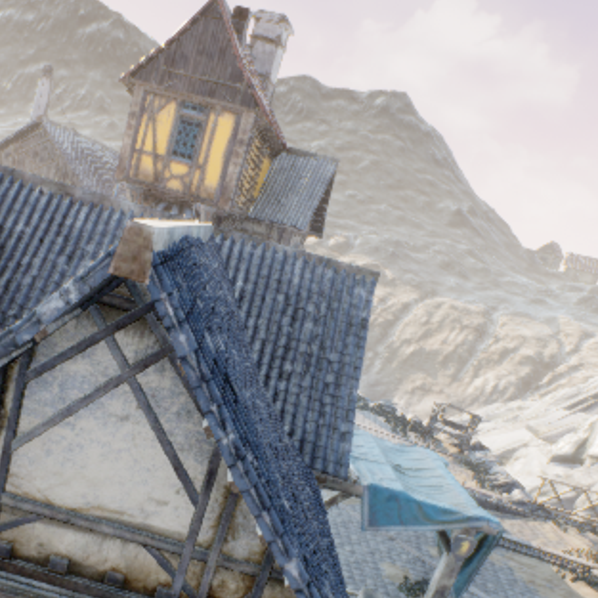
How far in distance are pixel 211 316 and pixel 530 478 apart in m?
46.4

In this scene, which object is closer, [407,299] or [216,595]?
[216,595]

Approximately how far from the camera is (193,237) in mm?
6547

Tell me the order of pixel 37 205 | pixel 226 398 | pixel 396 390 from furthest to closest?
pixel 396 390, pixel 37 205, pixel 226 398

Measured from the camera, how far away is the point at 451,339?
244 feet

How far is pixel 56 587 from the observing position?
177 inches

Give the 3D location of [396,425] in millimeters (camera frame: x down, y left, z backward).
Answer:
(5668, -4132, -27610)

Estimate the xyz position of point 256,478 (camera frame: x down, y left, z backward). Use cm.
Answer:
(117, 28, -388)

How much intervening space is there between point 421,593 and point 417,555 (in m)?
1.92

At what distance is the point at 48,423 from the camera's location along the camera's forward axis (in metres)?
4.37

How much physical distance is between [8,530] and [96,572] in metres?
0.80

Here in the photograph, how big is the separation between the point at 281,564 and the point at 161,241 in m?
2.26

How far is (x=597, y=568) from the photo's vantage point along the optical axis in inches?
704

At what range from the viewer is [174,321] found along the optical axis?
3.58 meters

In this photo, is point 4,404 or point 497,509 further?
point 497,509

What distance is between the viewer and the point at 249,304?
10.5 meters

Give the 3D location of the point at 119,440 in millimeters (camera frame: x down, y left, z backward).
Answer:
(1090, 1393, -4477)

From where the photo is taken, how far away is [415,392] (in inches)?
2580

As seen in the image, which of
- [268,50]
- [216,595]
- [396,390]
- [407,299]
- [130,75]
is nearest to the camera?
[216,595]

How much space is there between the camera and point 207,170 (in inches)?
807

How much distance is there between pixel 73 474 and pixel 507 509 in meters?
20.2

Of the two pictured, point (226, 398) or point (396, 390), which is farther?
point (396, 390)

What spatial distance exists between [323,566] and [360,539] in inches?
432
